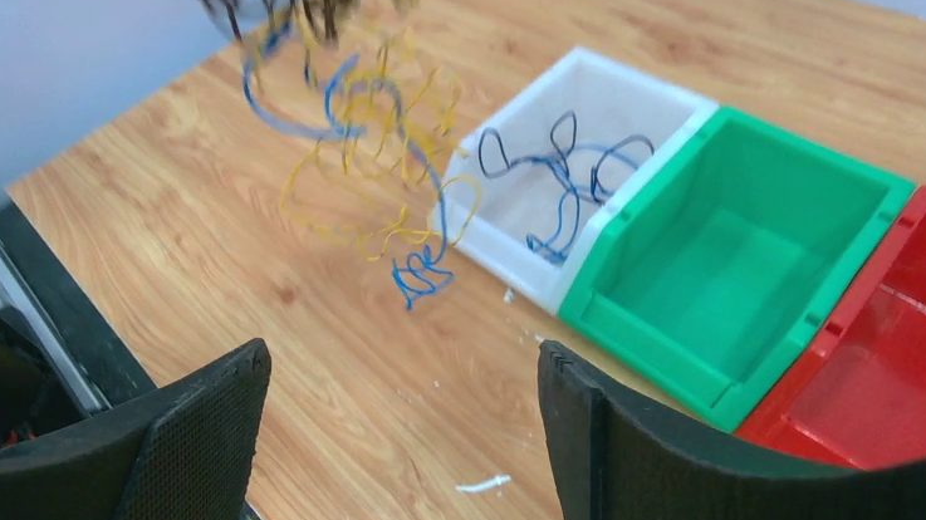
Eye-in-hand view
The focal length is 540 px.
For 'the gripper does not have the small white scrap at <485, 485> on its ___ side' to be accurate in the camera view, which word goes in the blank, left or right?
left
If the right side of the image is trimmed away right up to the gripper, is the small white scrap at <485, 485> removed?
yes
